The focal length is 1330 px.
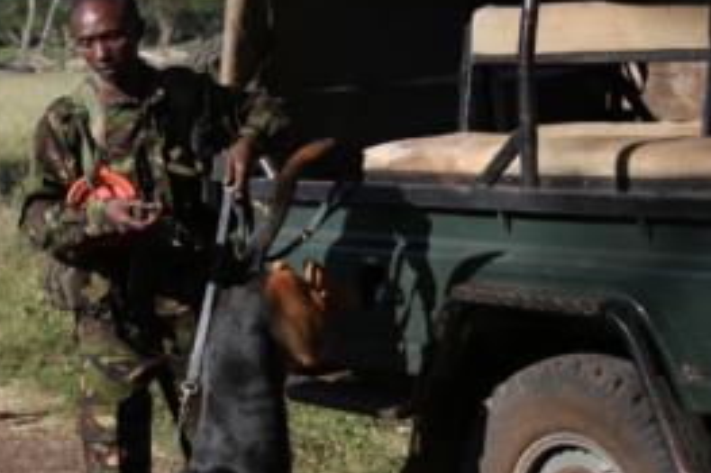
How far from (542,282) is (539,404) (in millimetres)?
360

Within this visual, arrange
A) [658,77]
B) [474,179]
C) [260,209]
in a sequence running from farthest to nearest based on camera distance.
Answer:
1. [658,77]
2. [260,209]
3. [474,179]

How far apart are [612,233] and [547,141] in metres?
0.65

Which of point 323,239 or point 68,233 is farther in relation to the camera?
point 323,239

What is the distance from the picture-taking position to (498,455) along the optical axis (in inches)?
158

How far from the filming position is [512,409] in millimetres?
3964

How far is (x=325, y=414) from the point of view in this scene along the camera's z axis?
647 cm

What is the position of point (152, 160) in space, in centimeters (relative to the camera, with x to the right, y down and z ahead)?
(-59, -22, 387)

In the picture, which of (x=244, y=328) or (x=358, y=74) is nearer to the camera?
(x=244, y=328)

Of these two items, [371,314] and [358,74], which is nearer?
[371,314]

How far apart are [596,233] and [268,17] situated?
76.7 inches

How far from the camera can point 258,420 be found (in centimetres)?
349

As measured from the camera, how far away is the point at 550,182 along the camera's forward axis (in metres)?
4.11

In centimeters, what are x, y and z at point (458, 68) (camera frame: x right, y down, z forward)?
(46, -75, 609)

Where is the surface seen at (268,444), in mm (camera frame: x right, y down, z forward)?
(-229, 551, 3499)

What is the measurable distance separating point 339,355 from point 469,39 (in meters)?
1.55

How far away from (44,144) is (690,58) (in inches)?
89.2

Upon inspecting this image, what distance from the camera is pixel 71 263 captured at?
3.78 meters

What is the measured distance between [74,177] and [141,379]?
643 millimetres

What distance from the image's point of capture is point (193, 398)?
13.3 ft

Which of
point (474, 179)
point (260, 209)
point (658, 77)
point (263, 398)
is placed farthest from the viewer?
point (658, 77)

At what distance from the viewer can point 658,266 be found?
3.54 m

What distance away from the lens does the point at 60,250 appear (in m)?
3.68
